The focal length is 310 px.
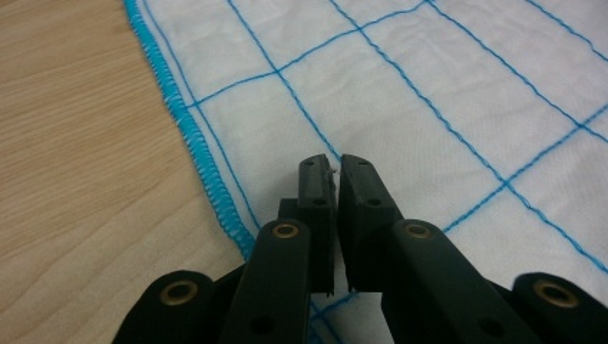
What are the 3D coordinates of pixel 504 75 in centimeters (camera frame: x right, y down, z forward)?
(9.2, -4.5, 14.2)

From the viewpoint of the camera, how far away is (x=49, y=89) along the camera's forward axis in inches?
5.39

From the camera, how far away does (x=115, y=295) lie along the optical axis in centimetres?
9.8

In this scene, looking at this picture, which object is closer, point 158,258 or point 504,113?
point 158,258

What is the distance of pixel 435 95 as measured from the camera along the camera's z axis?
0.449 ft

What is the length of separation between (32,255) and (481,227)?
15.4 cm

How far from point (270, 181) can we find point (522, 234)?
92 mm

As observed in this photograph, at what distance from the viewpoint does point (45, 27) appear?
15.6 centimetres

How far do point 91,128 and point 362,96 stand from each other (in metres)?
0.115

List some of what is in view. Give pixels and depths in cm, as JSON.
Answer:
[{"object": "cloth", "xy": [430, 86], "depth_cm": 13.9}]

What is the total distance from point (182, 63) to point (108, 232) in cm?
8.2

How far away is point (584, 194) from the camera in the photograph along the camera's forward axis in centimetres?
11.6

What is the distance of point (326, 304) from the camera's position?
95 mm

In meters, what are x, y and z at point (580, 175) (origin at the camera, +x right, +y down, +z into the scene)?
(0.107, 0.001, 0.120)

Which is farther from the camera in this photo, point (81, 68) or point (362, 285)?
point (81, 68)

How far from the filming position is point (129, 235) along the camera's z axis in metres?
0.107

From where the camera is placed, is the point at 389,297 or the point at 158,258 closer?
the point at 389,297

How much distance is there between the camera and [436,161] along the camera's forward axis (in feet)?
0.400
